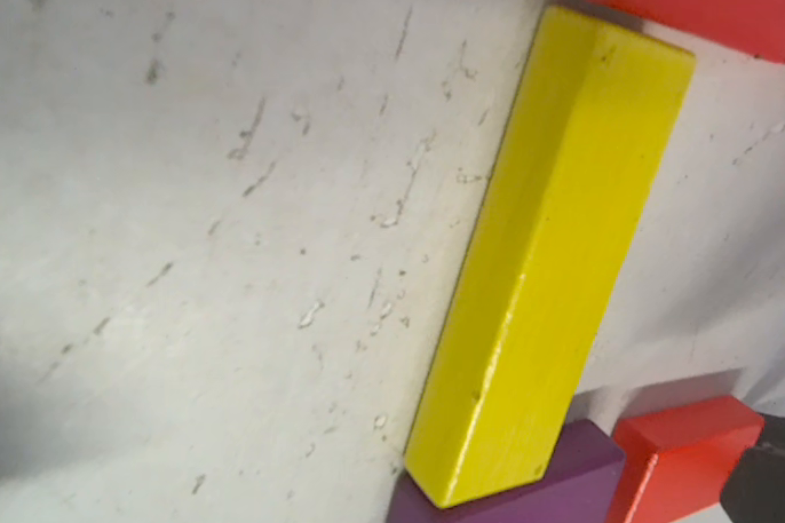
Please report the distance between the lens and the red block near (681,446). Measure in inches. 8.1 inches.
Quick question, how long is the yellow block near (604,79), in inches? 3.4 inches.
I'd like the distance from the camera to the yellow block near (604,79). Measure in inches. 4.9 inches.
